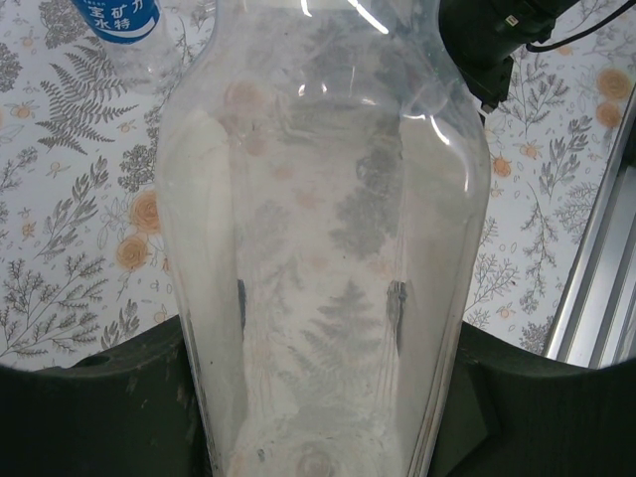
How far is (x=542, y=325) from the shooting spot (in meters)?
0.358

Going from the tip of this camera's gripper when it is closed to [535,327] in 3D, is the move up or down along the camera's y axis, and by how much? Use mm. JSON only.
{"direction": "down", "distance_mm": 63}

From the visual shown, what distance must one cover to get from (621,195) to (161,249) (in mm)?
460

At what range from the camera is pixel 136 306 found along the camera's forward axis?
13.42 inches

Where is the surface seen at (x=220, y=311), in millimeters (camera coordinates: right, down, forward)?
(-27, 21, 112)

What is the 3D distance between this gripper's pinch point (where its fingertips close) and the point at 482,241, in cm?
27.8

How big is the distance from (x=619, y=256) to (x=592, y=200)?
0.200ft

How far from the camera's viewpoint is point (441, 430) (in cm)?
8.3

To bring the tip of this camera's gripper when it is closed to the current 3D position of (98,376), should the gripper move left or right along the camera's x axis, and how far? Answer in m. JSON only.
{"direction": "left", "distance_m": 0.034}

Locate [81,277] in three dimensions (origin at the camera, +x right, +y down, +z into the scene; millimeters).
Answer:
(-207, 34, 344)

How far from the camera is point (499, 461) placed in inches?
2.40

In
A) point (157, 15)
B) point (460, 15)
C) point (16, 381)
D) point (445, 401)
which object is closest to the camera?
point (16, 381)

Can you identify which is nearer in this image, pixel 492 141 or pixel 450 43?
pixel 450 43

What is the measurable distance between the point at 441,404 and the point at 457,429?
0.010 m

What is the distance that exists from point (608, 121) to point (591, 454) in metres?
0.495

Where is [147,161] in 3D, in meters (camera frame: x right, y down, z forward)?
(-0.160, -0.075, 0.373)

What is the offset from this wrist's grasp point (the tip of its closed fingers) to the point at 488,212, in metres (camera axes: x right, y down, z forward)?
(0.169, -0.045, 0.230)

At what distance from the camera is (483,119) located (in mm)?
352

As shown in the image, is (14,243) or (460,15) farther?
(14,243)

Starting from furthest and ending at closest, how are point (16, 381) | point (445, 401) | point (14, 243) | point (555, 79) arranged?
1. point (555, 79)
2. point (14, 243)
3. point (445, 401)
4. point (16, 381)

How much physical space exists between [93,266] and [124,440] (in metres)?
0.330

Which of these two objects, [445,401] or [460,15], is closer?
[445,401]

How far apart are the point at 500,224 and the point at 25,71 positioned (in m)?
0.498

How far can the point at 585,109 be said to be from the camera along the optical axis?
417 mm

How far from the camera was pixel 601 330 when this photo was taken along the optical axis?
361mm

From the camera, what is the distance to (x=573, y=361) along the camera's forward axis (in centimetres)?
35.3

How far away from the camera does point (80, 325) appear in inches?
13.17
